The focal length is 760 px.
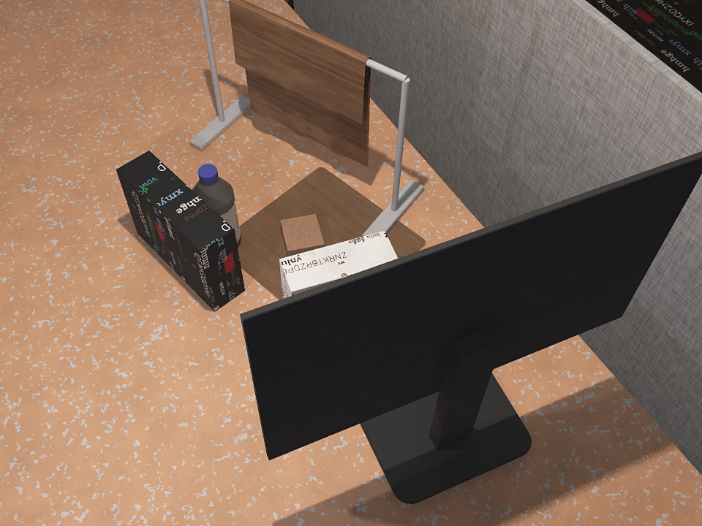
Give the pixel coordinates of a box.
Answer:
(301, 234)

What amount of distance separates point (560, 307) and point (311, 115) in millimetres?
595

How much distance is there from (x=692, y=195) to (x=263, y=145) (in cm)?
76.7

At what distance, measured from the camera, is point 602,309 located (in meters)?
1.02

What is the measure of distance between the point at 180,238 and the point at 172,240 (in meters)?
0.04

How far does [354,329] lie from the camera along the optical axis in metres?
0.78

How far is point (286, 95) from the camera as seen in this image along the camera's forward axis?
133.8cm

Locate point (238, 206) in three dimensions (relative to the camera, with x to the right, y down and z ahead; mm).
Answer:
(-203, -102, 1380)

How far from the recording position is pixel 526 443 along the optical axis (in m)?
1.11

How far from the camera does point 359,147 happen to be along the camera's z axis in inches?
52.10

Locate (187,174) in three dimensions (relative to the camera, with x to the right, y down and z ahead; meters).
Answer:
(-0.304, -0.166, 1.424)

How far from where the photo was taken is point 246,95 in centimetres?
155.5

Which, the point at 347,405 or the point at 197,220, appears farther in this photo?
the point at 197,220

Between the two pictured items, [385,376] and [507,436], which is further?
[507,436]

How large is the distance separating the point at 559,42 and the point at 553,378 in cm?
61.0

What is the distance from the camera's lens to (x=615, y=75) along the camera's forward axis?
1.28 meters

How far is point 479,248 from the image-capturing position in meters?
0.76

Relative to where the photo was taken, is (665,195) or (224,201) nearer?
(665,195)
